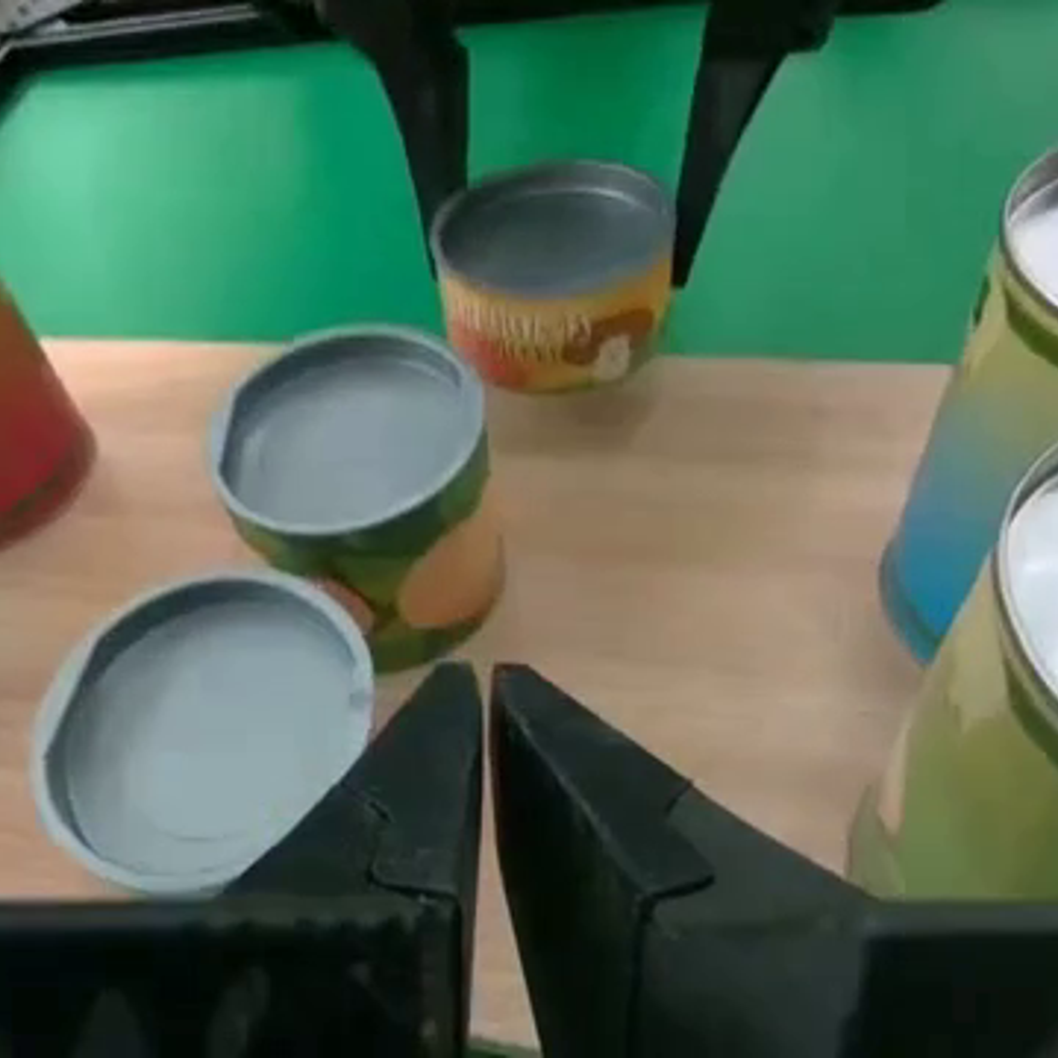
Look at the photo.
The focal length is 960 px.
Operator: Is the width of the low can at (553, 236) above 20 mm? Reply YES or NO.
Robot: YES
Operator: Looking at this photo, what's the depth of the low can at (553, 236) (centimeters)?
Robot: Approximately 25.0 cm
